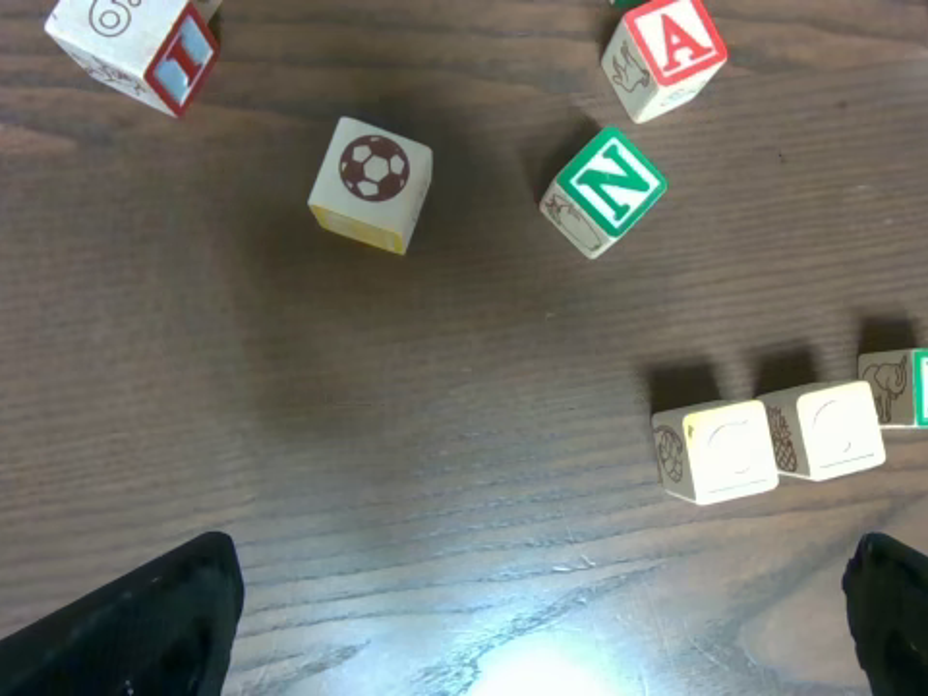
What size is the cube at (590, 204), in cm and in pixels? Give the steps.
Actual size ≈ 3.9 cm
Edges: (562, 233), (641, 154)
Apparent size = √((641 - 562)² + (233 - 154)²) = 112 px
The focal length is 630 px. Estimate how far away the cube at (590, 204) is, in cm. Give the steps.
Depth = focal length · actual size / apparent size = 630 · 3.9 / 112 = 21.9 cm
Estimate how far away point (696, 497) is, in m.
0.203
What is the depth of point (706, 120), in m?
0.249
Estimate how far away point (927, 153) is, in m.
0.265
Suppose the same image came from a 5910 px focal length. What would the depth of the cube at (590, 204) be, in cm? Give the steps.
Depth = focal length · actual size / apparent size = 5910 · 3.9 / 112 = 205.8 cm
